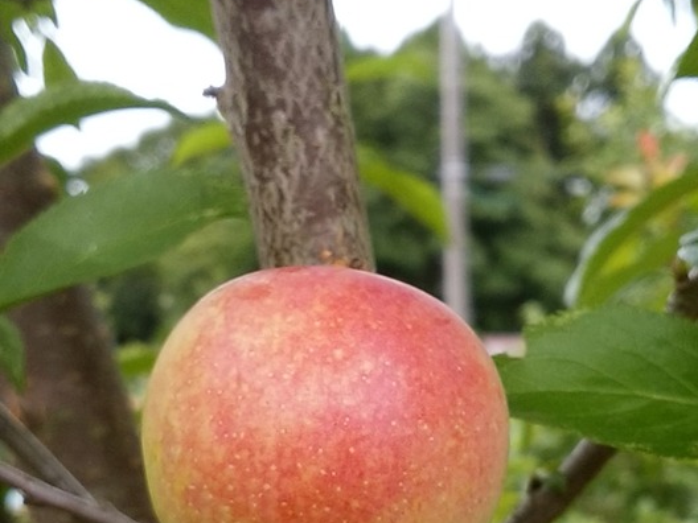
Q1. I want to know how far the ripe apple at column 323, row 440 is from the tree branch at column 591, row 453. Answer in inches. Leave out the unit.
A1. 3.0

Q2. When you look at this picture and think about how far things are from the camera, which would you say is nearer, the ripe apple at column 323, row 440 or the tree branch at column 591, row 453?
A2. ripe apple

